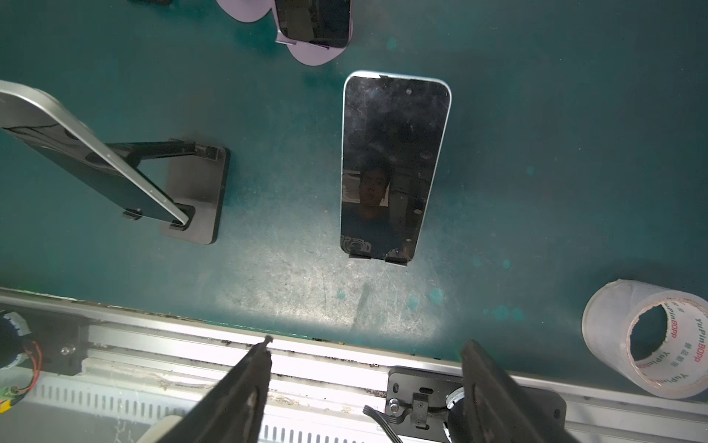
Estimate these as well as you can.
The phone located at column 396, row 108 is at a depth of 0.165 metres.
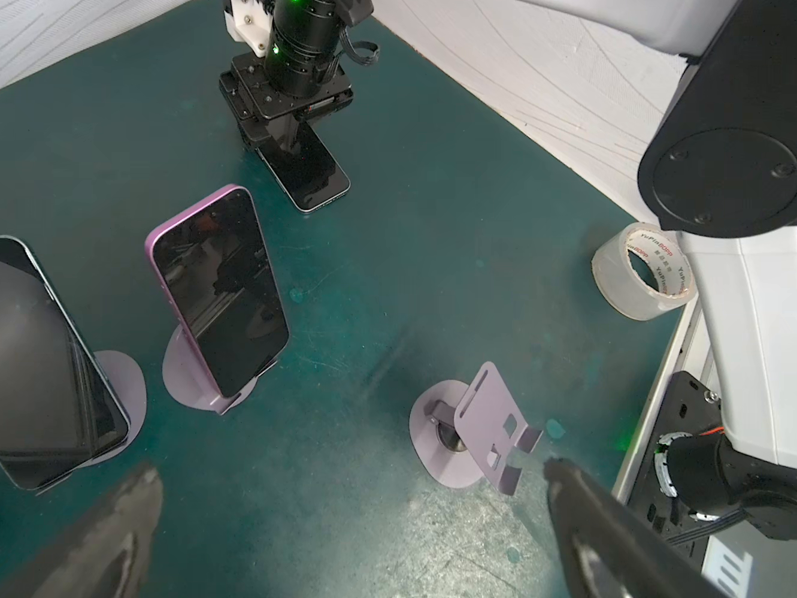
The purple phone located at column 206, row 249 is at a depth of 0.244 metres.
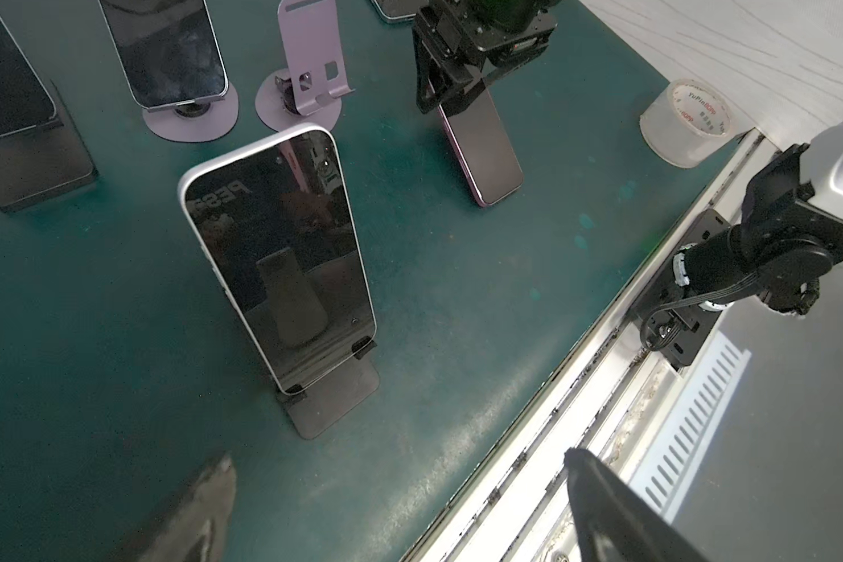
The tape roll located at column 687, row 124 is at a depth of 0.446 metres.
